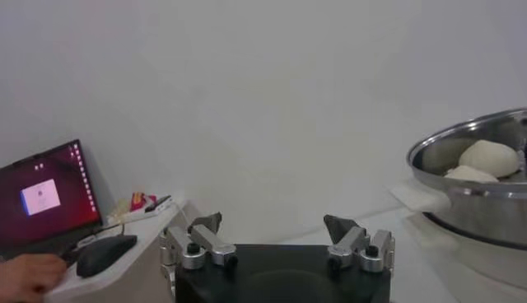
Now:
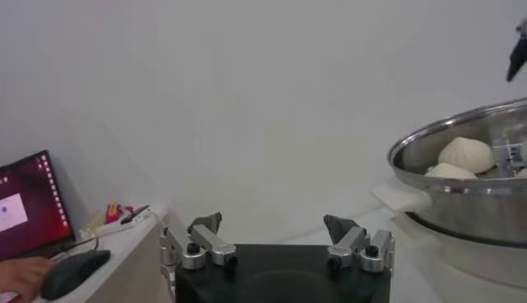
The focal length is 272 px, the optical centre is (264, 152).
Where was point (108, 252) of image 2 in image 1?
[135, 237]
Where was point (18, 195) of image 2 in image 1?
[52, 181]
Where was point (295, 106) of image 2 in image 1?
[315, 104]
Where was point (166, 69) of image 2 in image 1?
[191, 65]
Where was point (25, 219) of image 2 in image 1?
[58, 203]
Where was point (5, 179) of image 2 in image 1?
[41, 165]
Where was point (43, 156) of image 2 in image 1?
[75, 145]
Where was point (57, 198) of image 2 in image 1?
[87, 185]
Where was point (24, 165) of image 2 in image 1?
[57, 153]
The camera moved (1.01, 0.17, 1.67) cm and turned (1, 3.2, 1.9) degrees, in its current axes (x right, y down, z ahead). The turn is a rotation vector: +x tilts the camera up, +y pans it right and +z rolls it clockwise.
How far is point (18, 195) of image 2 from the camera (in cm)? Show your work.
Same point in image 1: (52, 181)
Lens distortion: small
Corrected for the turn = (52, 181) rotated by (-1, -3.2, -1.9) degrees = (27, 195)
Shift in x = 27 - 18 = 9 px, too small to triangulate
Estimated depth ≈ 70.8 cm
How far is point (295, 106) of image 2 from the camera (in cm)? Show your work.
Same point in image 1: (315, 104)
Lens distortion: small
Corrected for the turn = (315, 104) rotated by (-1, -3.2, -1.9) degrees = (298, 108)
Shift in x = 298 - 295 = 3 px, too small to triangulate
Estimated depth ≈ 65.4 cm
